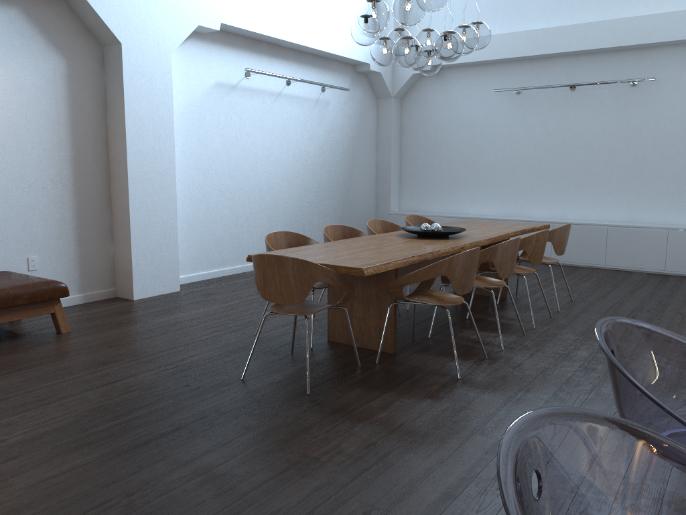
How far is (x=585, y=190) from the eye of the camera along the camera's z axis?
8682 millimetres

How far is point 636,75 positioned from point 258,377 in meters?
7.04

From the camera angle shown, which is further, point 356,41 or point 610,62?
point 610,62

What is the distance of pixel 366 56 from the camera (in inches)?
363

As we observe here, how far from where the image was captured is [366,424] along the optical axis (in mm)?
3166

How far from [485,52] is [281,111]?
3.30 metres

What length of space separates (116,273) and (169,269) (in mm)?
542

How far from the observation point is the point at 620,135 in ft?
27.3

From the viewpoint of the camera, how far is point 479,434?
120 inches

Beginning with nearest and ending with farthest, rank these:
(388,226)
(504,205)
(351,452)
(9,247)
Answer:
(351,452)
(9,247)
(388,226)
(504,205)

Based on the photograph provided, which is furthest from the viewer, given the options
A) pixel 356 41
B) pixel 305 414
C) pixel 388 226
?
pixel 388 226

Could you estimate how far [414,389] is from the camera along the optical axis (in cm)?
368

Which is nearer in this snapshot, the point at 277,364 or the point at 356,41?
the point at 277,364

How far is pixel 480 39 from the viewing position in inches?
197

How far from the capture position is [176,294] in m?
6.42

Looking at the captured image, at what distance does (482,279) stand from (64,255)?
3970mm

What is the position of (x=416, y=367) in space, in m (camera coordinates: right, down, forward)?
(0.50, 0.76, 4.08)

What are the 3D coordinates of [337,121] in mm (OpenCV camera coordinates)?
(-78, -2128, 9275)

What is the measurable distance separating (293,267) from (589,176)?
6.49 m

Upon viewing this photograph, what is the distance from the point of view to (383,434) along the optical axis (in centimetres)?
305

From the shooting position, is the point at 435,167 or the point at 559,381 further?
the point at 435,167

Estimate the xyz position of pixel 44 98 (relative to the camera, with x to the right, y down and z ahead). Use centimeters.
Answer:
(-276, -147, 550)

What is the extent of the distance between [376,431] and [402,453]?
10.6 inches
